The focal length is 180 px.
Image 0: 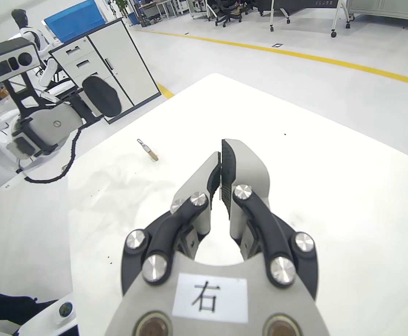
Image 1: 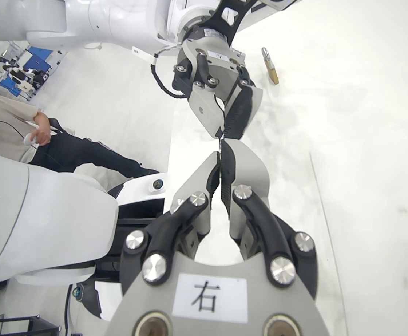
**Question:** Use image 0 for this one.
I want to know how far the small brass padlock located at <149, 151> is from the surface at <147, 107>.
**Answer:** It's about 210.5 cm.

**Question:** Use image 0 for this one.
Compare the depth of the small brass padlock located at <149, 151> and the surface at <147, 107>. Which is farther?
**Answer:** It would be the surface at <147, 107>.

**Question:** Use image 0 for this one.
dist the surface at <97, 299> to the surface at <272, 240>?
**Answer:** ~36.4 cm

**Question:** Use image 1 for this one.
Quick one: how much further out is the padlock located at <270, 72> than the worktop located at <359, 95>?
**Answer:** Roughly 6.7 cm.

